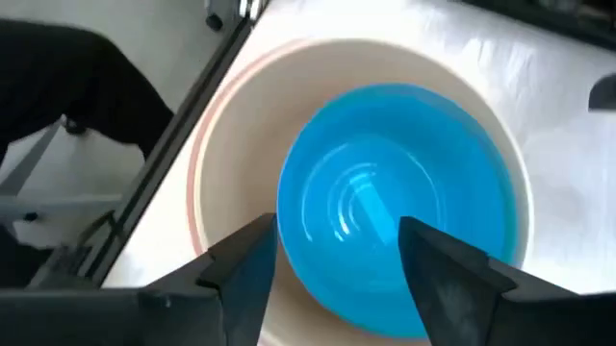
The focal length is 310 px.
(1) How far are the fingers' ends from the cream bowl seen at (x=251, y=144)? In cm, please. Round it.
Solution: 9 cm
